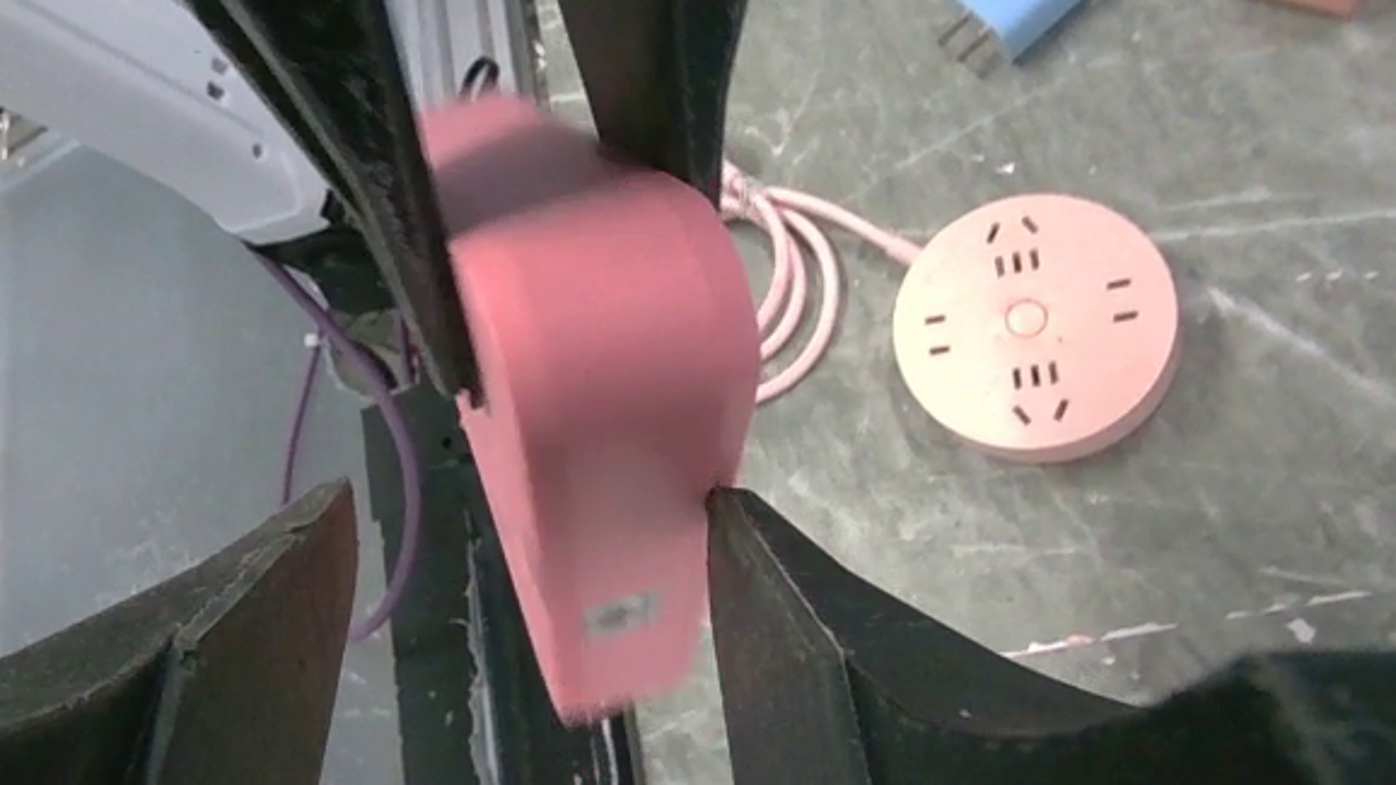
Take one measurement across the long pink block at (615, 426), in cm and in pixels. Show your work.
Physical size ≈ 9.2 cm
Edge pixels: (576, 129), (651, 694)
Size in the image = √((651 − 576)² + (694 − 129)²) = 570 px
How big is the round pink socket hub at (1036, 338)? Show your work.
Physical size ≈ 10.3 cm
Edge pixels: (1036, 196), (1036, 462)
Size in the image = 462 − 196 = 266 px
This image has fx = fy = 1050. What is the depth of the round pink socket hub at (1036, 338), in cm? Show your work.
Distance from the camera = focal length × physical size / size in the image = 1050 × 10.3 / 266 = 40.7 cm
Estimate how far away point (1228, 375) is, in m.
0.381
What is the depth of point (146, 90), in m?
0.368
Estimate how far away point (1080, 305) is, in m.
0.386
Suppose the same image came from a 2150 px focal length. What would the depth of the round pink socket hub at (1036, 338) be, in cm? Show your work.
Distance from the camera = focal length × physical size / size in the image = 2150 × 10.3 / 266 = 83.3 cm
